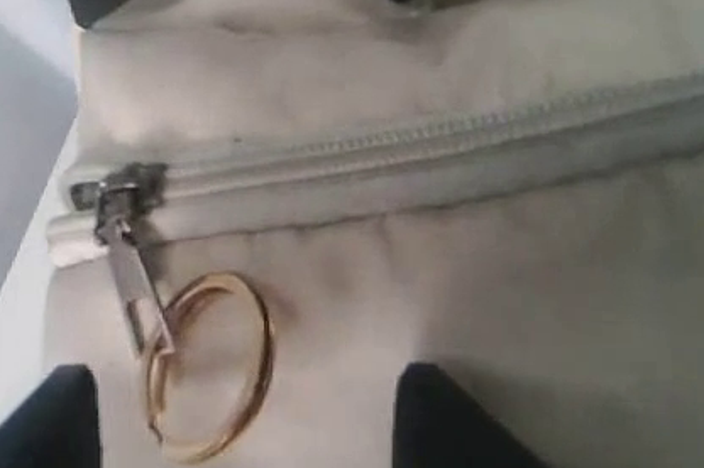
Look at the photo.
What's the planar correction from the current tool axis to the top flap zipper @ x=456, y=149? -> 3 cm to the right, 4 cm up
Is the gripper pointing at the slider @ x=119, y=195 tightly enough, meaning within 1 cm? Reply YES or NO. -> NO
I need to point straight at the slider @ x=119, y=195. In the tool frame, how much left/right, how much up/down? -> 2 cm to the left, 2 cm up
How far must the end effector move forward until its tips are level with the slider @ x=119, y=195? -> 4 cm
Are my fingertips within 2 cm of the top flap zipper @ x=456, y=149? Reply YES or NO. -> NO
